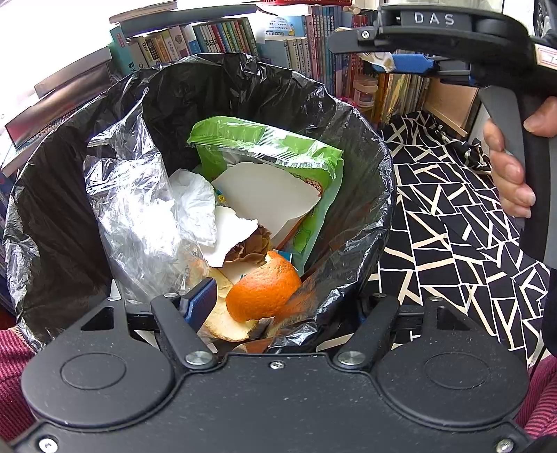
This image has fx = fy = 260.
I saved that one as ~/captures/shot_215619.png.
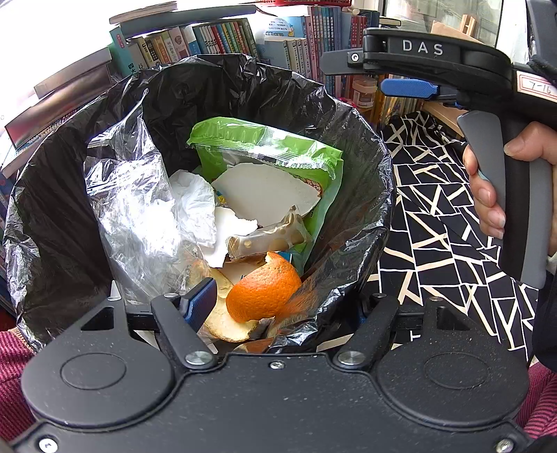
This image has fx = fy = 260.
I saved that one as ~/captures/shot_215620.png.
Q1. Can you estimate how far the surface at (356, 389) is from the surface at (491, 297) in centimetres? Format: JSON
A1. {"estimate_cm": 44.4}

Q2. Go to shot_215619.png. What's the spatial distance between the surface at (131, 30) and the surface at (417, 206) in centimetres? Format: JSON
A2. {"estimate_cm": 52.5}

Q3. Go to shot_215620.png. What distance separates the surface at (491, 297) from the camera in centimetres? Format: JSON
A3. {"estimate_cm": 31.9}

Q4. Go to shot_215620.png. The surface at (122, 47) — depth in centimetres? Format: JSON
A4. {"estimate_cm": 24.2}

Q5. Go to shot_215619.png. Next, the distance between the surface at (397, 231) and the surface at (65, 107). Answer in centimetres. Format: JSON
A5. {"estimate_cm": 49.7}

